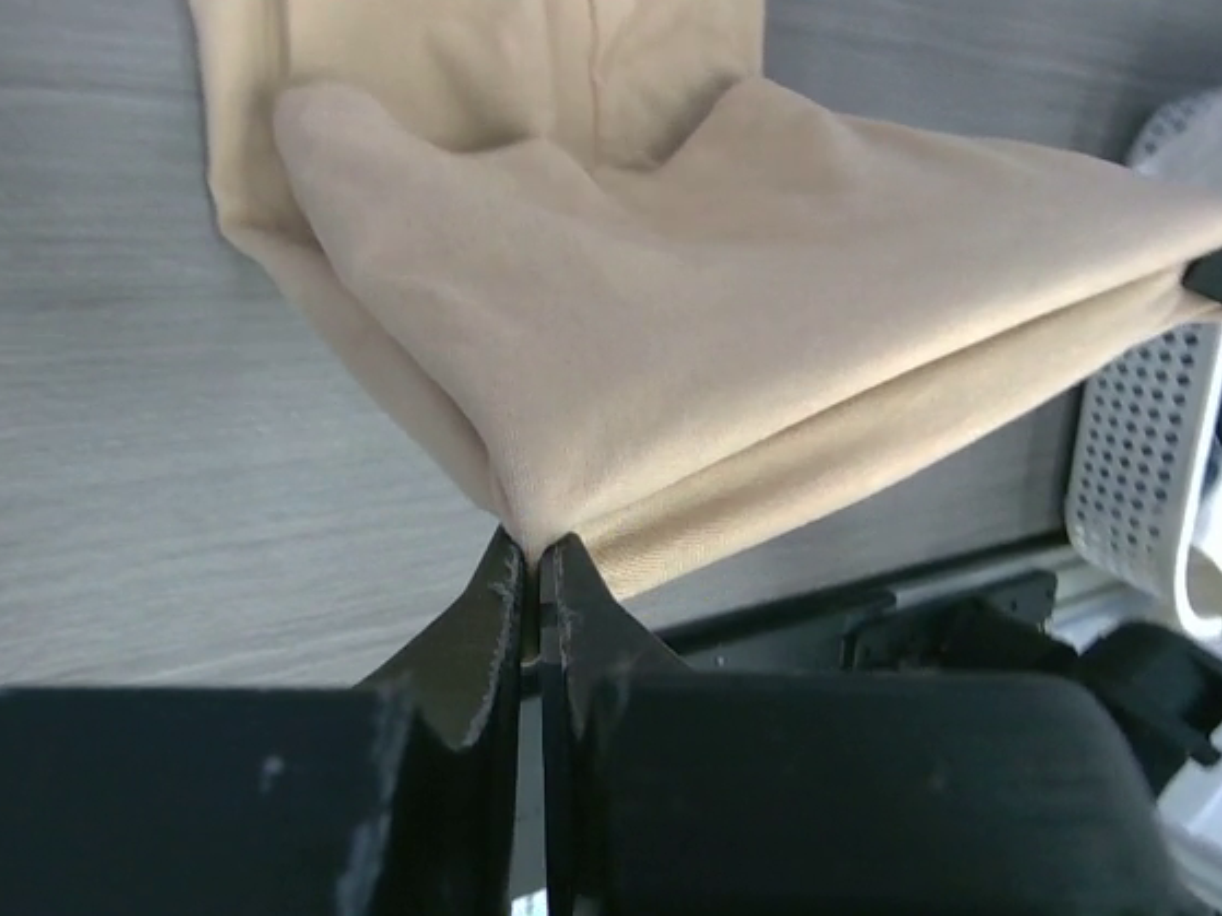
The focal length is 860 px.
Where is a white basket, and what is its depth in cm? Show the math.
Position in the image: (1150, 407)
Opposite edges: (1071, 473), (1202, 479)
Span in the image = sqrt((1202 - 1071)^2 + (479 - 473)^2) = 131 px
Physical span ≈ 8.2 cm
Distance = focal length * physical span / span in the image = 860 * 8.2 / 131 = 53.8 cm
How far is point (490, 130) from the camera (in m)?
0.316
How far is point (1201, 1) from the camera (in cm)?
53.4
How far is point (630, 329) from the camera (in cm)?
18.2
